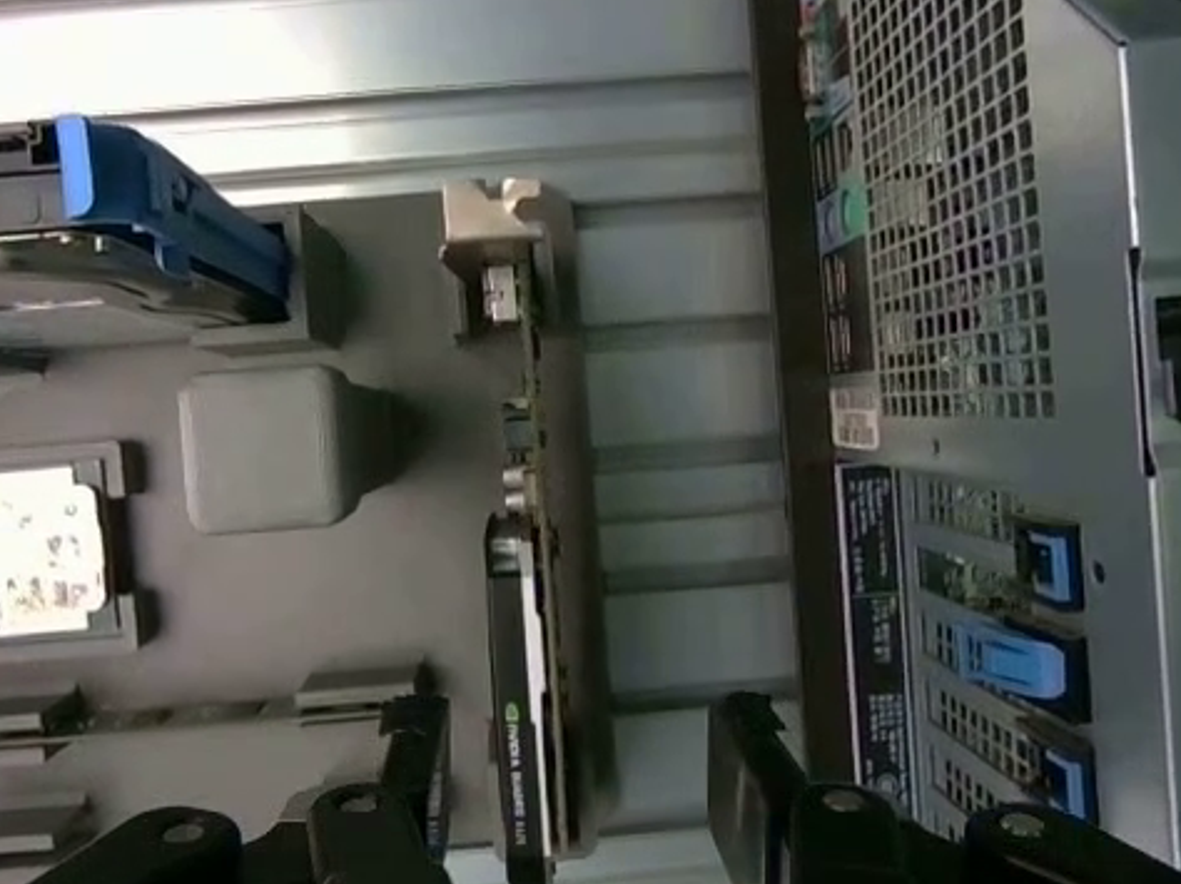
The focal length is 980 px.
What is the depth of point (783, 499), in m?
0.321
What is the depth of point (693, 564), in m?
0.322
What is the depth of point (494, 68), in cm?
31.7
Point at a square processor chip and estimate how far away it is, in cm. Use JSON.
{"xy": [31, 549], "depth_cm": 29.5}
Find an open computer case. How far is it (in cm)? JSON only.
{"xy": [970, 190], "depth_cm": 20.5}
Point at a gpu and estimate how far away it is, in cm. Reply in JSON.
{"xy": [526, 688], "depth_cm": 23.9}
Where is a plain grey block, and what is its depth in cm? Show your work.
Position in the image: (265, 446)
Edge pixels: (181, 455), (355, 443)
Size in pixels = sqrt((355 - 181)**2 + (455 - 443)**2) = 174 px
Physical size ~ 3.0 cm
Distance from the camera = focal length * physical size / size in pixels = 980 * 3.0 / 174 = 16.9 cm
